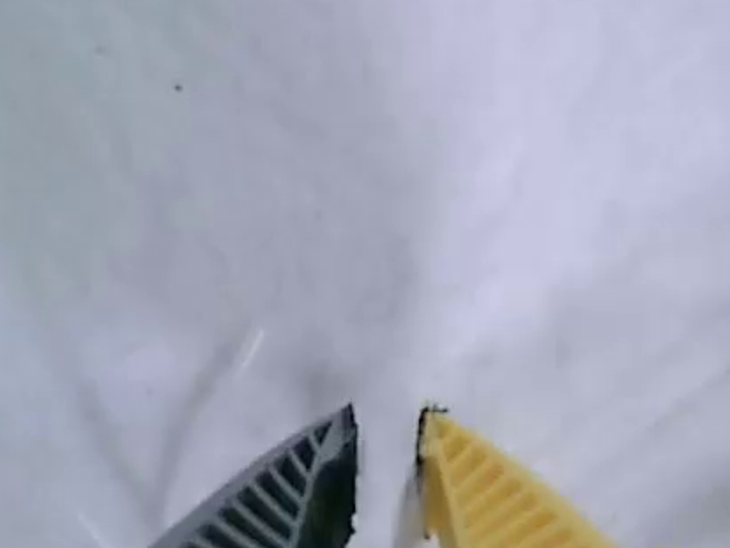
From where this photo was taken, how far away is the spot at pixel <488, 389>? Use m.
0.136 m
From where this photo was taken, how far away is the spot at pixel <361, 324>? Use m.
0.134 m
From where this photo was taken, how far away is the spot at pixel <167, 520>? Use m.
0.138 m
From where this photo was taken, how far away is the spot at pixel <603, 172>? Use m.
0.132 m
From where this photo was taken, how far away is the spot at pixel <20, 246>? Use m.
0.132 m
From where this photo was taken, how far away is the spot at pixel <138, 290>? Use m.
0.133 m
